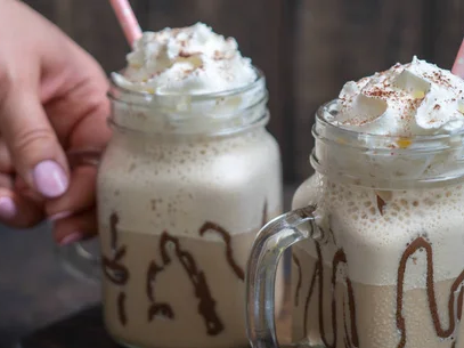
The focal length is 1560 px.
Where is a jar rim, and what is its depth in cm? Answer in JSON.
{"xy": [392, 138], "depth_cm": 62.5}
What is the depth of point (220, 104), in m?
0.706
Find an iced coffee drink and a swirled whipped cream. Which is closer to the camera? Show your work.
Iced coffee drink: pixel (397, 253), depth ≈ 62.9 cm
Swirled whipped cream: pixel (185, 63), depth ≈ 71.6 cm
Compare the depths: 62.9 < 71.6
Answer: iced coffee drink
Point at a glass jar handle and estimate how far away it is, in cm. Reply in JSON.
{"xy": [266, 288], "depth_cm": 66.6}
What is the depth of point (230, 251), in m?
0.718
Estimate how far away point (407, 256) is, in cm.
63.0
